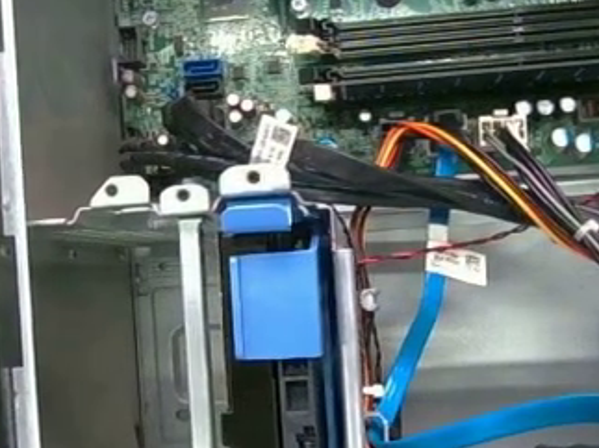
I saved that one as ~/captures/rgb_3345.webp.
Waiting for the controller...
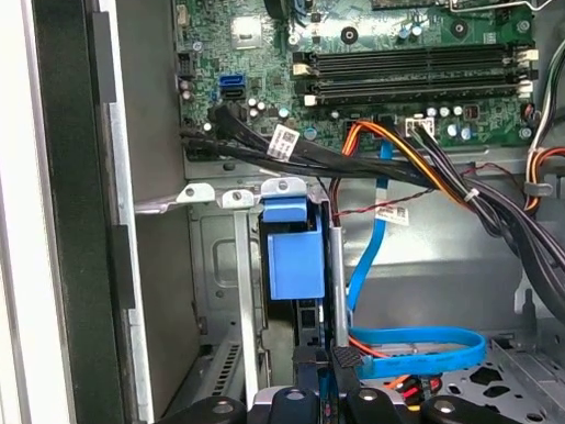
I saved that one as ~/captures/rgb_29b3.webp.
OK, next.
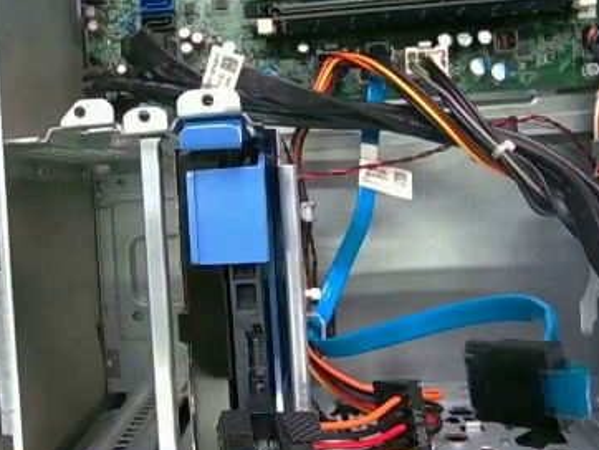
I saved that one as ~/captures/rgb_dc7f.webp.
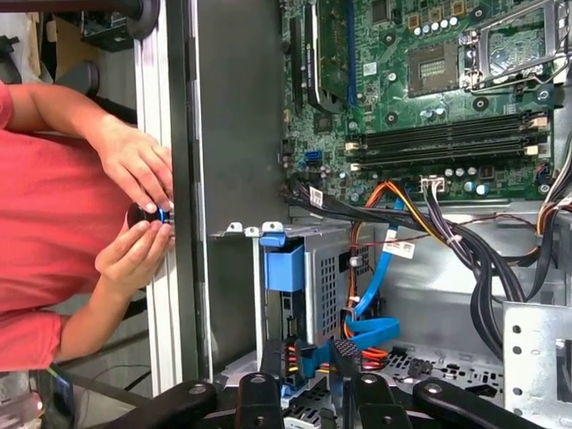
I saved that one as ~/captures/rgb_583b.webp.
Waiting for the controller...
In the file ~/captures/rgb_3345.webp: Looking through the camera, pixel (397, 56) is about 0.32 meters away.
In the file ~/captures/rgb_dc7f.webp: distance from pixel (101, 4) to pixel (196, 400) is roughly 0.21 meters
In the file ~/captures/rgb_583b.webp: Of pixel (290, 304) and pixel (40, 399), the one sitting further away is pixel (40, 399).
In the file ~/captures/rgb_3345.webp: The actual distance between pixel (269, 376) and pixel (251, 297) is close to 0.02 meters.
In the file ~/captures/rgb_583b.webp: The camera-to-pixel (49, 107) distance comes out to 0.64 meters.
